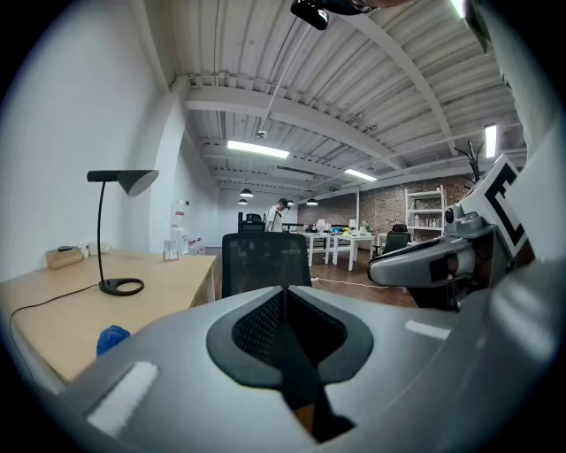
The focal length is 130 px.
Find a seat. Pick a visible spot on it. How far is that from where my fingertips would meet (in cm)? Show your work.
Where the fingertips would meet: pixel (293, 285), depth: about 11.0 cm
Seat: pixel (258, 260), depth: about 69.8 cm
Forward = object depth - fingertip depth = 69.8 - 11.0 = 58.8 cm
Right of the fingertips: about -14.6 cm
Down from the fingertips: about 14.2 cm
Distance = sqrt(forward^2 + right^2 + down^2) = sqrt(58.8^2 + (-14.6)^2 + 14.2^2) = 62.2 cm
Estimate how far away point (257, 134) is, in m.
1.913
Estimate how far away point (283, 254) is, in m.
0.746
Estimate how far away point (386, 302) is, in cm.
142.6
